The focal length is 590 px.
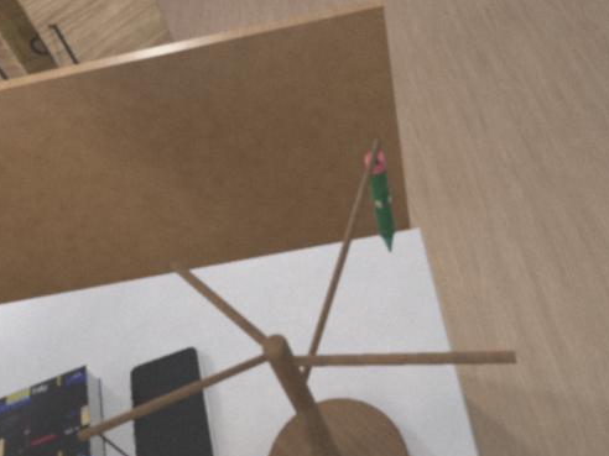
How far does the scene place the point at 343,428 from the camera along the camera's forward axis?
0.53m

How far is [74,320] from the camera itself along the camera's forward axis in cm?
68.9

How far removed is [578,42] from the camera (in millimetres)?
2164

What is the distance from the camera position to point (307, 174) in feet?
3.06

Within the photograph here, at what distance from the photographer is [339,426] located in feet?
1.73

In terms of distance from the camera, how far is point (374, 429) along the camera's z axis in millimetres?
520

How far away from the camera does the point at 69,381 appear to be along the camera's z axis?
59.9cm

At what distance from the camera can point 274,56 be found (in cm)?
76.7

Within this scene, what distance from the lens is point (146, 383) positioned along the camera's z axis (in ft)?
1.99
